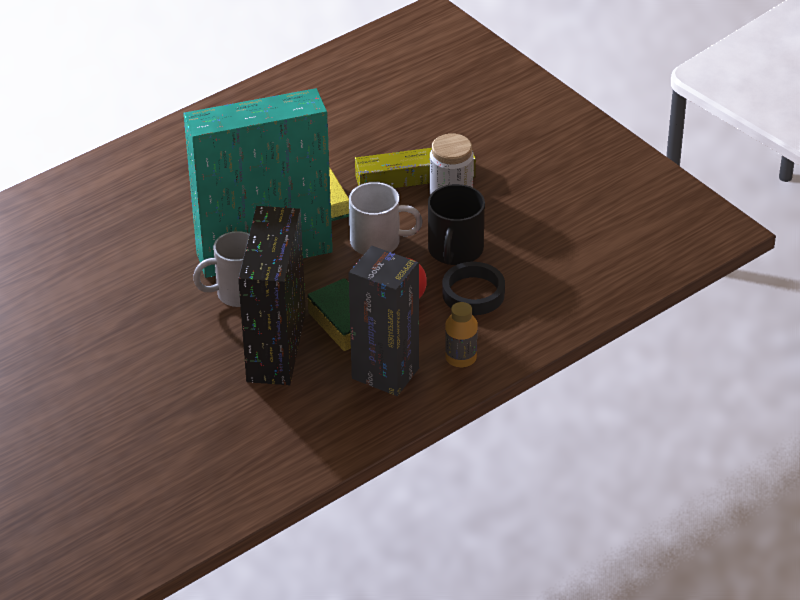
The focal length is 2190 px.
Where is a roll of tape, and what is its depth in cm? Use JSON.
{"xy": [474, 272], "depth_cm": 336.7}
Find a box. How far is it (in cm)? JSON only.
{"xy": [384, 320], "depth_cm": 309.5}
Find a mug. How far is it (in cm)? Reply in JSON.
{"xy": [456, 224], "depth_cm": 334.0}
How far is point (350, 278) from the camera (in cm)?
307.6
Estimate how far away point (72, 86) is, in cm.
484.7
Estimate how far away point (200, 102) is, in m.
3.704
